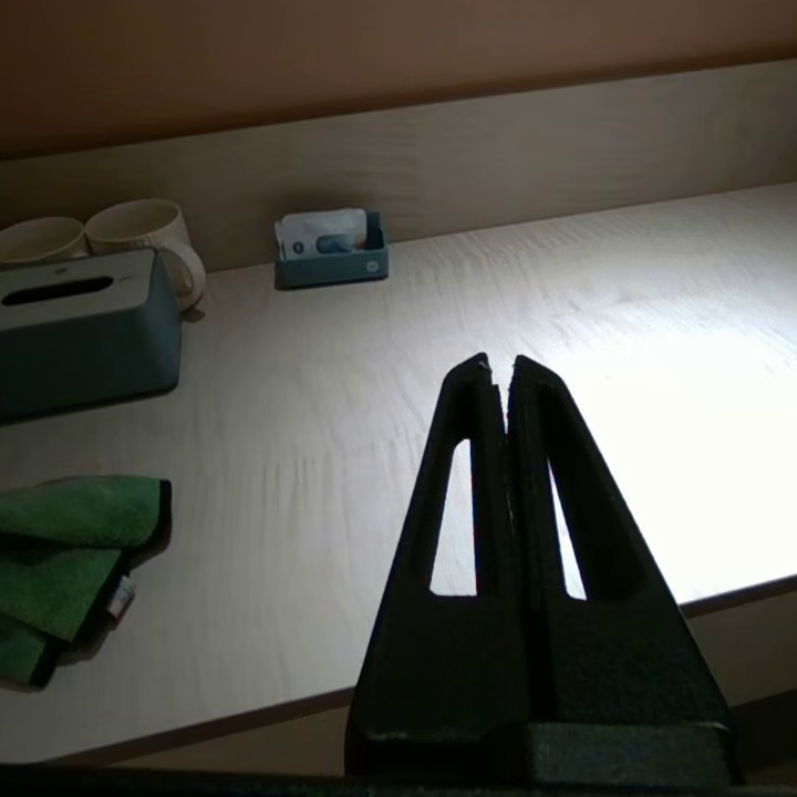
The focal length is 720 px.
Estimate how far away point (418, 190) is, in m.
0.789
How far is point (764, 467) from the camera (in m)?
0.523
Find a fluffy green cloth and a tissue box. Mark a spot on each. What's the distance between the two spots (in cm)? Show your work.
Fluffy green cloth: pixel (8, 557), depth: about 42.7 cm
Tissue box: pixel (62, 335), depth: about 56.4 cm
Offset in the image plane: about 15.1 cm
Depth offset = 56.4 - 42.7 = 13.7 cm
Straight-line distance = sqrt(offset in the image plane^2 + depth offset^2) = sqrt(15.1^2 + 13.7^2) = 20.4 cm
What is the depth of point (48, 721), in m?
0.402
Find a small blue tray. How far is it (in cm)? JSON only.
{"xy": [352, 267], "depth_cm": 74.5}
